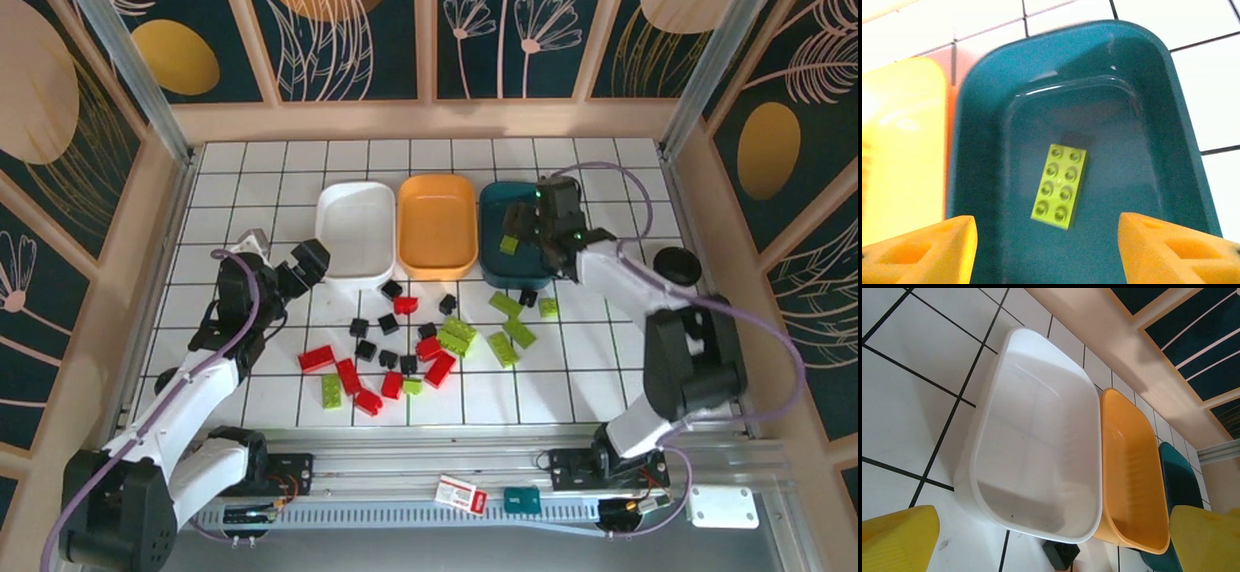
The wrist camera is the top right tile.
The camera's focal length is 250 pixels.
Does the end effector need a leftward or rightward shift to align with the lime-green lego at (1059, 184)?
Right.

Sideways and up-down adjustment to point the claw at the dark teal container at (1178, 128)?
85 millimeters to the right and 8 millimeters up.

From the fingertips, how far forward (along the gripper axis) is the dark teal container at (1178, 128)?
74 millimeters.

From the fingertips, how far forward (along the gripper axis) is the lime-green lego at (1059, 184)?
94 millimeters.

